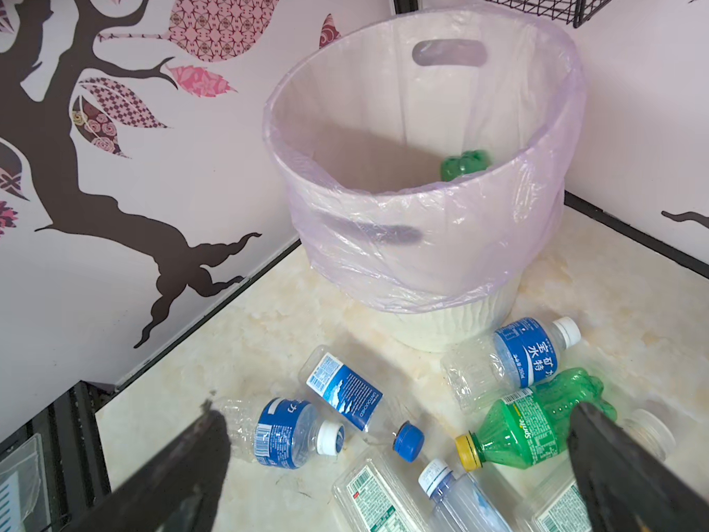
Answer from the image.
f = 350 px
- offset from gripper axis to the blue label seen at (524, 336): right: 6 inches; down: 8 inches
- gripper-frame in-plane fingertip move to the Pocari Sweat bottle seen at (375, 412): left: 1 inch; down: 10 inches
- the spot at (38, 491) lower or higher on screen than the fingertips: lower
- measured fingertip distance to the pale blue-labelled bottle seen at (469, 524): 14 inches
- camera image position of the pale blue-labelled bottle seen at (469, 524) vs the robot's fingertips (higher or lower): lower
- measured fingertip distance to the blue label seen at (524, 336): 13 inches
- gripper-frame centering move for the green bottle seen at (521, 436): right: 5 inches; down: 9 inches
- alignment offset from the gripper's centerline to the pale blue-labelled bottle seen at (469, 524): right: 3 inches; down: 12 inches
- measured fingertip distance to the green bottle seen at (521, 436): 12 inches
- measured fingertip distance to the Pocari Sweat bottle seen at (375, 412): 12 inches
